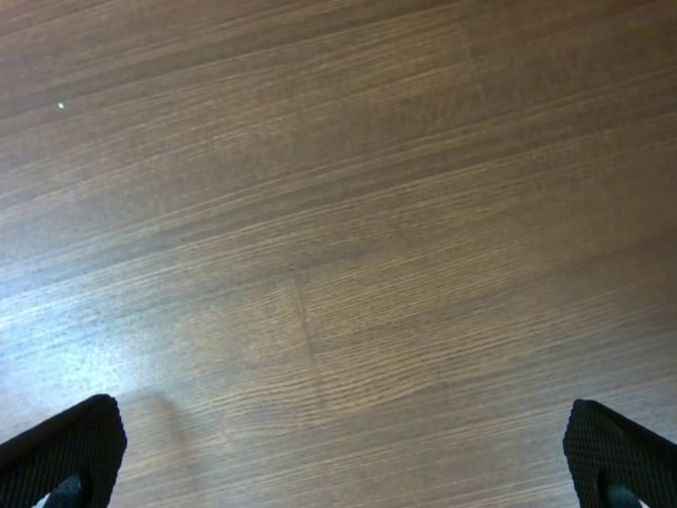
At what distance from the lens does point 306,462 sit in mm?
318

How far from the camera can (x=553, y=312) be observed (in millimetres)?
311

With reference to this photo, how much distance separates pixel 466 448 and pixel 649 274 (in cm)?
17.3

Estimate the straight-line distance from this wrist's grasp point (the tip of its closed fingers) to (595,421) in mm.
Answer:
48

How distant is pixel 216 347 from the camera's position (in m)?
0.327

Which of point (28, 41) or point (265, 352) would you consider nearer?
point (265, 352)

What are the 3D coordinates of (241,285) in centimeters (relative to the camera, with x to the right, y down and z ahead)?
(-6.9, 2.3, 32.9)

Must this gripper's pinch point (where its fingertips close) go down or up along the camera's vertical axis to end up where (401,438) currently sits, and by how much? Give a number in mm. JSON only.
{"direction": "down", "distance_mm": 92}

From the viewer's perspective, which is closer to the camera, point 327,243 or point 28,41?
point 327,243

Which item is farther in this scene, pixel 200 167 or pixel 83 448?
pixel 200 167

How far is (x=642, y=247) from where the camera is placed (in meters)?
0.308

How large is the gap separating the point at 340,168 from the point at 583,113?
6.89 inches

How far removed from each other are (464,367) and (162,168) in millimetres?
259

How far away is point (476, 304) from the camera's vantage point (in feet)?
1.033

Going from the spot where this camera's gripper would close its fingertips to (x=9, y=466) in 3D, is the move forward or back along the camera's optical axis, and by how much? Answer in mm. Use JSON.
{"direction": "back", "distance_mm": 30}

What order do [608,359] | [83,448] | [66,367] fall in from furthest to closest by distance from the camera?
[66,367] > [608,359] > [83,448]

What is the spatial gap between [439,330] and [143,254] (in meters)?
0.220

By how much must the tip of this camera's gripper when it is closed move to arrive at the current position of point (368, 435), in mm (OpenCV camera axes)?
(20, 91, 221)

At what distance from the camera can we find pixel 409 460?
31.3 cm

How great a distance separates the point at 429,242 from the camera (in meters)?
0.320

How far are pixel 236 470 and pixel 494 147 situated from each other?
0.291m

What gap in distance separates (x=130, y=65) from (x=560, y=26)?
31.7 cm

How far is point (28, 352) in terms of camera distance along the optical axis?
1.110 ft

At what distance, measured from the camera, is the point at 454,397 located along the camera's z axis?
0.313 metres

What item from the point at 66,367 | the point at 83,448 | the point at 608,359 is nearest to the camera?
the point at 83,448

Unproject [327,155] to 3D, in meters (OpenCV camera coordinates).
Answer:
(-0.007, -0.070, 0.329)

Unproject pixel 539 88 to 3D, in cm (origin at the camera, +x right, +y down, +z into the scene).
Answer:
(14.3, -11.8, 32.0)
